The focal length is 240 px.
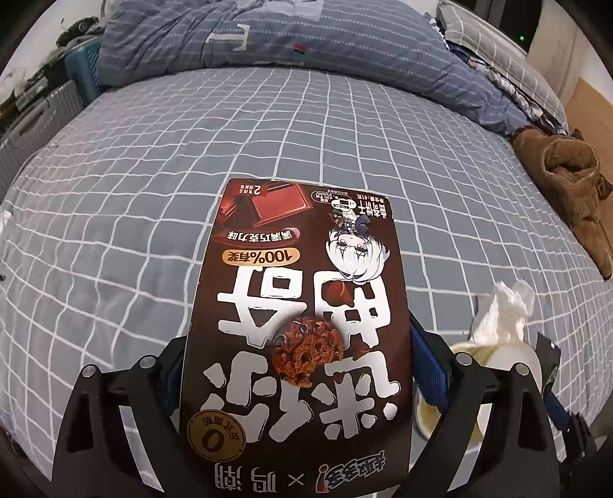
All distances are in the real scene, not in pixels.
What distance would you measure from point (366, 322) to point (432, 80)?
69.9cm

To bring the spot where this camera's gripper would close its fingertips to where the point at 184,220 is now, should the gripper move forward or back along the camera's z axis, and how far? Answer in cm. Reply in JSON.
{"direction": "forward", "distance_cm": 4.5}

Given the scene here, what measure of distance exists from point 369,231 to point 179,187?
0.181 m

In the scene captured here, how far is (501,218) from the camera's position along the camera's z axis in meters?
0.239

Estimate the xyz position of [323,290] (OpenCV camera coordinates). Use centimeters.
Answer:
(0.8, 1.6, 9.4)

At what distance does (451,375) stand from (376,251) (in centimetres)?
6.5

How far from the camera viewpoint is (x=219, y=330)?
0.262 feet

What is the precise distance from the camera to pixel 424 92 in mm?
494

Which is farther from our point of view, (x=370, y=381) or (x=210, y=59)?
(x=210, y=59)

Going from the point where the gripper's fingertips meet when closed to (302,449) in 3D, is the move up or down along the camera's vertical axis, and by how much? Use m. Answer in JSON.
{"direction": "down", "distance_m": 0.033}

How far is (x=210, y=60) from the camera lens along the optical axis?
0.473 m

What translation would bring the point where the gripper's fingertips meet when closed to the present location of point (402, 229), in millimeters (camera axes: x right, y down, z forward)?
(88, -55, 68)

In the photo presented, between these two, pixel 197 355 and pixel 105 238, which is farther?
pixel 105 238

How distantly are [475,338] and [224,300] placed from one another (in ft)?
0.603

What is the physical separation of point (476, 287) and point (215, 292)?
209 mm

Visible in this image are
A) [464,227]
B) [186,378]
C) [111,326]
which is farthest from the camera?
[464,227]

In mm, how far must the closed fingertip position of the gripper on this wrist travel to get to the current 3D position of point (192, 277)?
81

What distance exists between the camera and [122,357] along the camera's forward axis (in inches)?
4.23

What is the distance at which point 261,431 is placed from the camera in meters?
0.062

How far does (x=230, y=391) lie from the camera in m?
0.068

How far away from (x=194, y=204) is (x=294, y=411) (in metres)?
0.179

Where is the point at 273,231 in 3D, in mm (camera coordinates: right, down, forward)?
(-14, -9, 106)

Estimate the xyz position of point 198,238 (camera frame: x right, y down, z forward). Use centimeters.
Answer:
(-8.1, -1.1, 16.7)

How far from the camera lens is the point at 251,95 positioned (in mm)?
365

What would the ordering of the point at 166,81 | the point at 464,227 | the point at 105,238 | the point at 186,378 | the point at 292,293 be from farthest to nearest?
the point at 166,81 > the point at 464,227 > the point at 105,238 > the point at 292,293 > the point at 186,378

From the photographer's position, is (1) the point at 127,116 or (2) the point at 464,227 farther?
(1) the point at 127,116

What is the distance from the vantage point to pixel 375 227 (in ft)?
0.375
